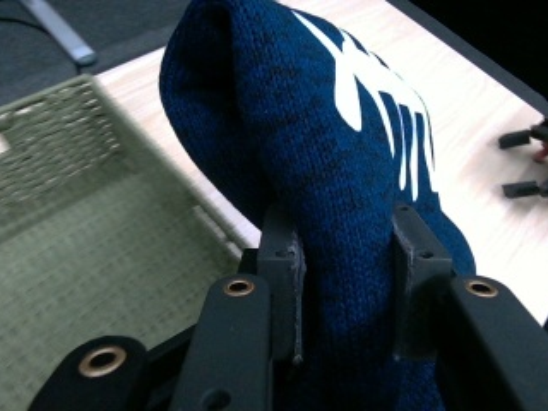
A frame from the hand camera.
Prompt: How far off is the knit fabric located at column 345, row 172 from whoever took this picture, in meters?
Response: 0.084m

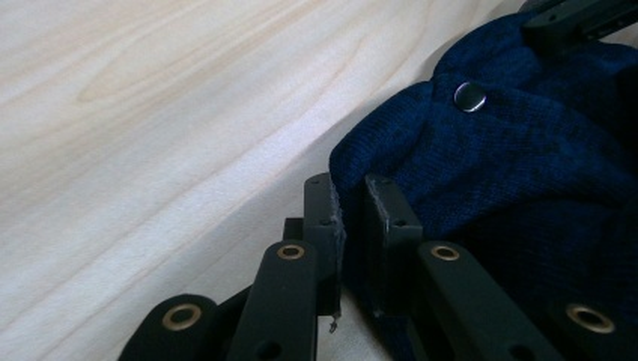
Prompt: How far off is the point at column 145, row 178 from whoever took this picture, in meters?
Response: 0.112m

